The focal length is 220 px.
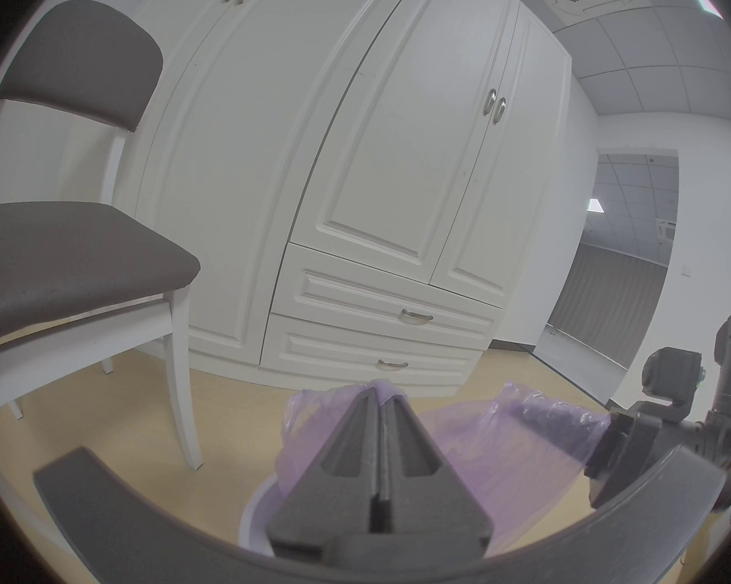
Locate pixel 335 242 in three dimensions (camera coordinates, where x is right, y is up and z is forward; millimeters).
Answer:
(-71, 118, 505)

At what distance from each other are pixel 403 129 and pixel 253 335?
650 mm

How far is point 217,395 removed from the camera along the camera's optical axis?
0.502m

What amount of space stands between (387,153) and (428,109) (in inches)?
6.81

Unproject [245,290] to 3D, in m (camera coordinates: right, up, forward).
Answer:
(-0.291, 0.001, 0.491)

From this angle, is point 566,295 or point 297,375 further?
point 566,295

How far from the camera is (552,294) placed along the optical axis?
171.6 cm

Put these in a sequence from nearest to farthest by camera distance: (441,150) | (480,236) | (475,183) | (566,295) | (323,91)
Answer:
(323,91)
(441,150)
(475,183)
(480,236)
(566,295)

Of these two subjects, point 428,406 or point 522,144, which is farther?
point 428,406

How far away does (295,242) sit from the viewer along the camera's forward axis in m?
0.481

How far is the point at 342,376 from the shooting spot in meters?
0.658

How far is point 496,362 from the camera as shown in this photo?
1436 mm

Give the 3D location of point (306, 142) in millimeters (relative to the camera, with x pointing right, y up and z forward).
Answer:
(-134, 325, 406)

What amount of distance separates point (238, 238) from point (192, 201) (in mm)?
141

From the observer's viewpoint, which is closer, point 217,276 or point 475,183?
point 217,276

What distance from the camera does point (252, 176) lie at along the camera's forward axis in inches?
15.94

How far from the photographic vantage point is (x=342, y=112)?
0.397 m

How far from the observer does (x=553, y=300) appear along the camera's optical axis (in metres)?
1.759

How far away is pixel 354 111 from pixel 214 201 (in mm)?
374

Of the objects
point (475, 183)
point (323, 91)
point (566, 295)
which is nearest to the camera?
point (323, 91)

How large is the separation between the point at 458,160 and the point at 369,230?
0.323 m

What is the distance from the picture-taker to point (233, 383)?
1.847ft

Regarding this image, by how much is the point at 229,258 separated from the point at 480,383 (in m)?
1.266
